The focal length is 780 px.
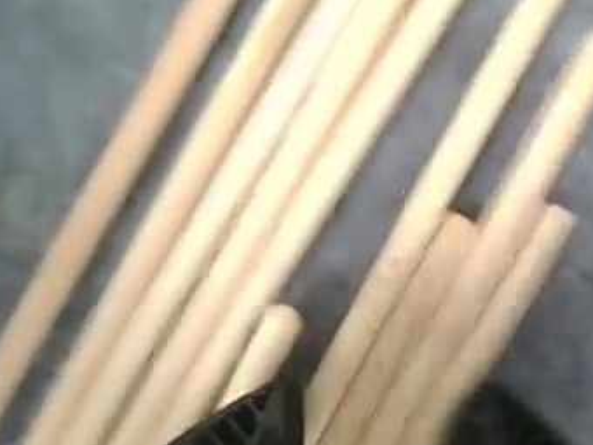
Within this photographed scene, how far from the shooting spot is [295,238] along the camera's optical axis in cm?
12.0

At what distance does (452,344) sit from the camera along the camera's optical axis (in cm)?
11.8

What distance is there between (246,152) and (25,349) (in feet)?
0.161

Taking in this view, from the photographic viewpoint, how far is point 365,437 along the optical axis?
0.121 m

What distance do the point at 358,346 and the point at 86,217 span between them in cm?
4.7

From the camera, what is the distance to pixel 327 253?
125 millimetres

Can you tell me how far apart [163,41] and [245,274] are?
0.127ft

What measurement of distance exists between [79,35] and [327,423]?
0.072m

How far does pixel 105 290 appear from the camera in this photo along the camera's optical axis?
0.439ft

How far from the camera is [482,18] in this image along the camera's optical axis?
0.383 ft

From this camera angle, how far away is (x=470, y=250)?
4.57 inches

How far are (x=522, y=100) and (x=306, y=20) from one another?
34mm

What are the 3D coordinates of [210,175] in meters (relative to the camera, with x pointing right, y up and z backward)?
(-0.013, 0.007, -0.123)

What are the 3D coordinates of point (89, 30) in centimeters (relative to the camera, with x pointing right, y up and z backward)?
(-3.2, 3.0, -13.0)

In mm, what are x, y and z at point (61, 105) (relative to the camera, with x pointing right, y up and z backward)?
(-37, 19, -132)

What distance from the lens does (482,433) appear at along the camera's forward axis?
0.107 metres

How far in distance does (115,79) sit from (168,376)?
48mm

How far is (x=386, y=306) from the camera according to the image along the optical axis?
11.8 cm
